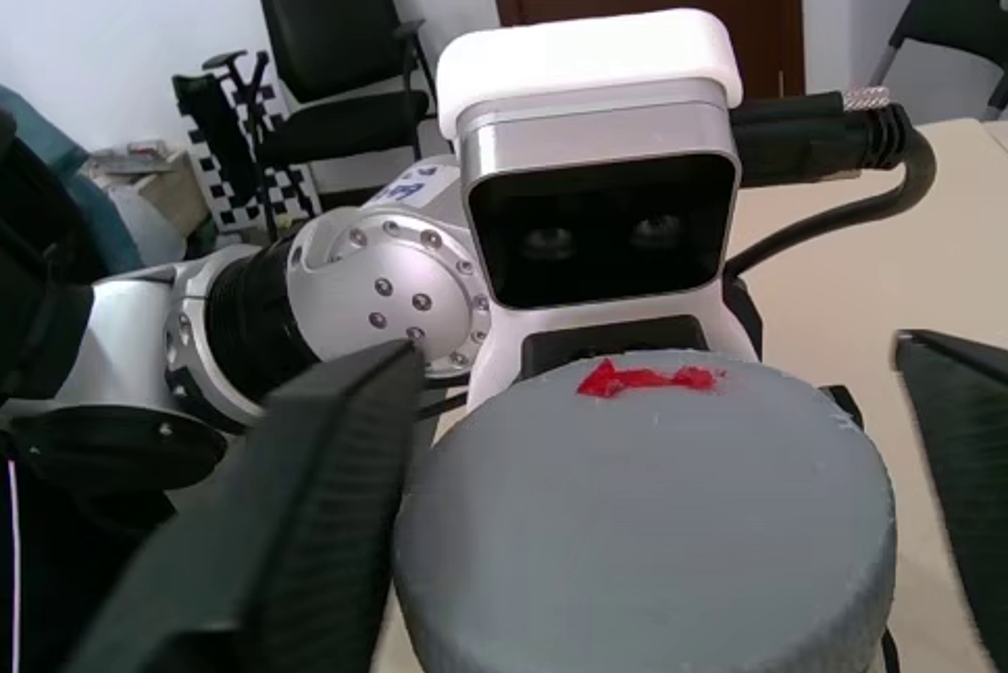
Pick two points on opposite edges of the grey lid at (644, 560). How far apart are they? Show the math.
Actual span ≈ 4.6 cm
Opposite edges: (396, 560), (892, 560)
Apparent span = 892 − 396 = 496 px
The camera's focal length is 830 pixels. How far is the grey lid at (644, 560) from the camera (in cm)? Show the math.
Depth = focal length × actual span / apparent span = 830 × 4.6 / 496 = 7.7 cm
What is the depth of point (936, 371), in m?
0.093
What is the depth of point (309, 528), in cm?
6.4
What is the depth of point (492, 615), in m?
0.070
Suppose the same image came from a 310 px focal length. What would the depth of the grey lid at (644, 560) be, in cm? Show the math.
Depth = focal length × actual span / apparent span = 310 × 4.6 / 496 = 2.9 cm
